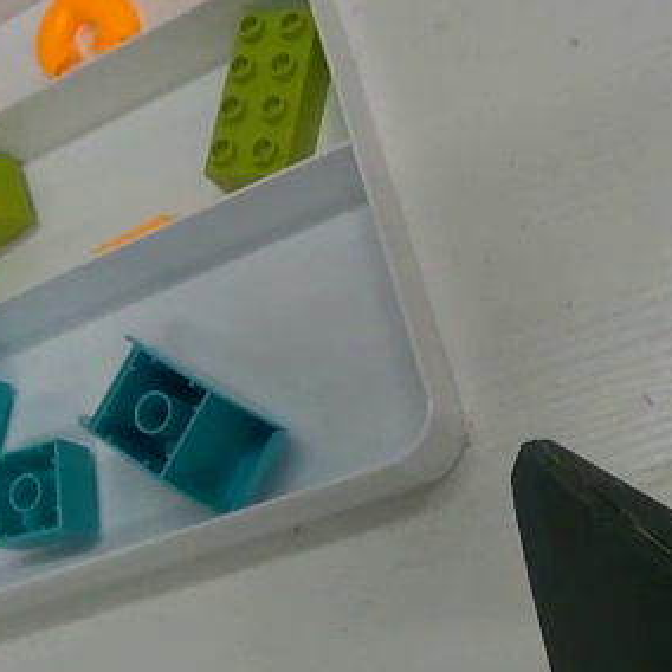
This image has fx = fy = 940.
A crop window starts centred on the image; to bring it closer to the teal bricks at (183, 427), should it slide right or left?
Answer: left
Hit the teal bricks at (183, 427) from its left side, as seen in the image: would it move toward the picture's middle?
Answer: yes
